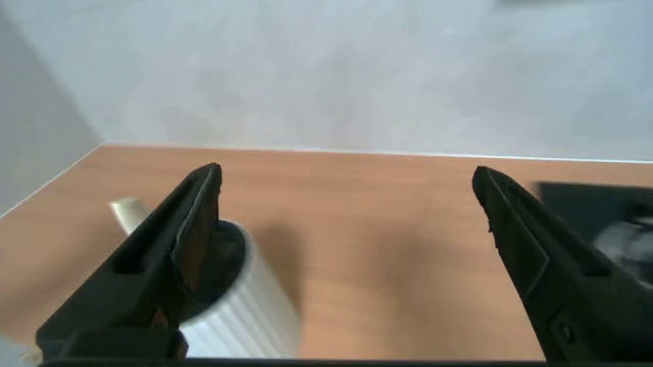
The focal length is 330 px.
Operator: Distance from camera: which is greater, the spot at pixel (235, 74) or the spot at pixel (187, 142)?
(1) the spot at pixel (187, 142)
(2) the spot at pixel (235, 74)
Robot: (1)
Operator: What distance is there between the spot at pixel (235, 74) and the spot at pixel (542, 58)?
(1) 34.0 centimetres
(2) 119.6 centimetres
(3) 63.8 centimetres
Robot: (3)
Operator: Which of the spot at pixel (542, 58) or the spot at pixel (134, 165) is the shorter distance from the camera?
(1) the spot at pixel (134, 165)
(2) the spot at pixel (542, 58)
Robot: (2)
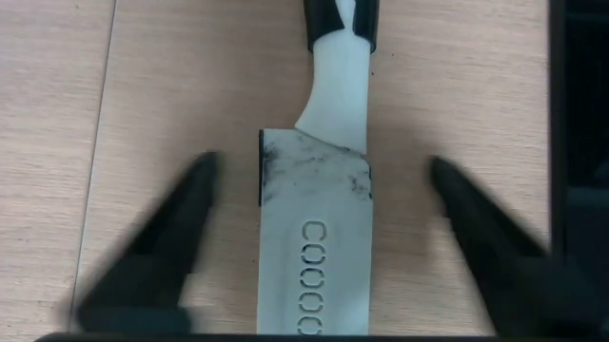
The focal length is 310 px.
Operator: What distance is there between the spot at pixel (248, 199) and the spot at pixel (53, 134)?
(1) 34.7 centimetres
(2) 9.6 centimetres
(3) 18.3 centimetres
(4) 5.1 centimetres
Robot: (2)
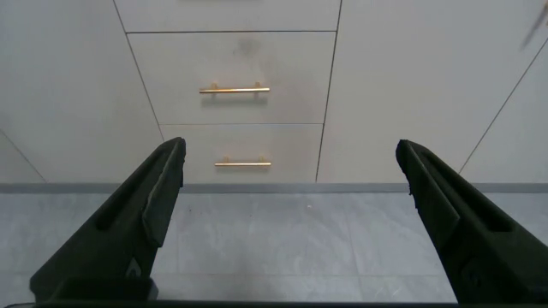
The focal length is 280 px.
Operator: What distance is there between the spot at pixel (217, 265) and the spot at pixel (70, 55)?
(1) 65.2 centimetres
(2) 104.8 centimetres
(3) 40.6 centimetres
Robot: (1)
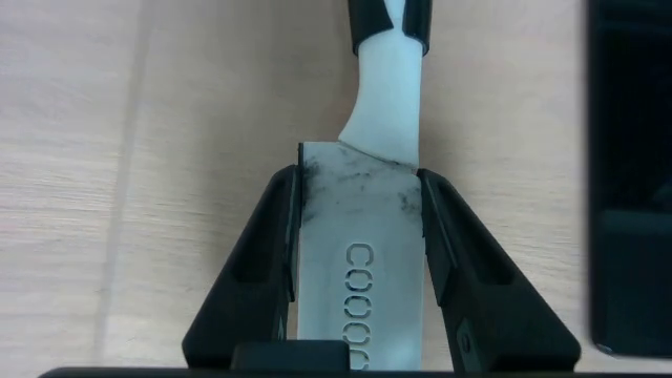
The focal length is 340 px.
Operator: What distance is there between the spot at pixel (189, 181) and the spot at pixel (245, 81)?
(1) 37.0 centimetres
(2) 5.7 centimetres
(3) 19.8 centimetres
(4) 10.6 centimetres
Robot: (2)
